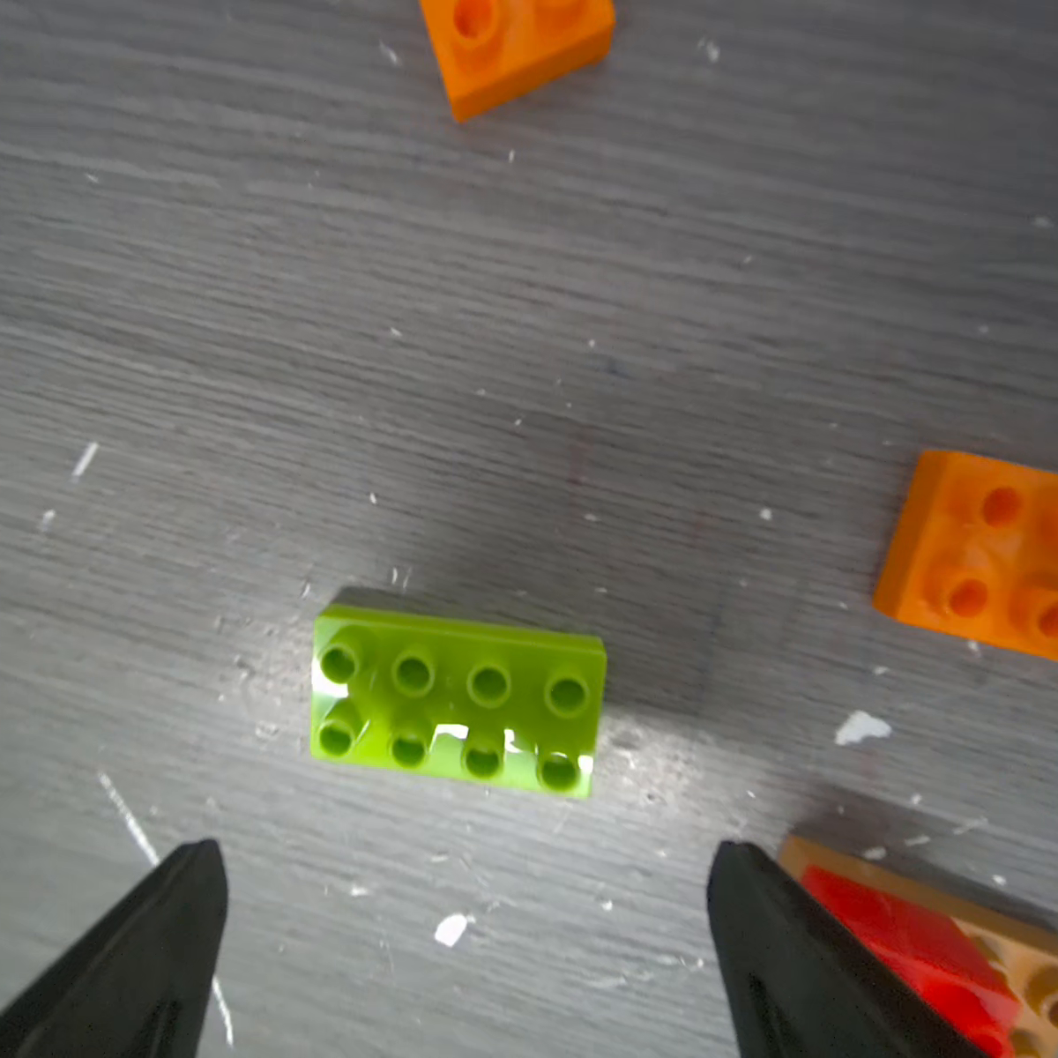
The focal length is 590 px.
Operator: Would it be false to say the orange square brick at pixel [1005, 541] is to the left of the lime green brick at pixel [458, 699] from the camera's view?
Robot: yes
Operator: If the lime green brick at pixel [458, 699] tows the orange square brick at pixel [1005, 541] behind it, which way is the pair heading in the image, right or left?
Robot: left
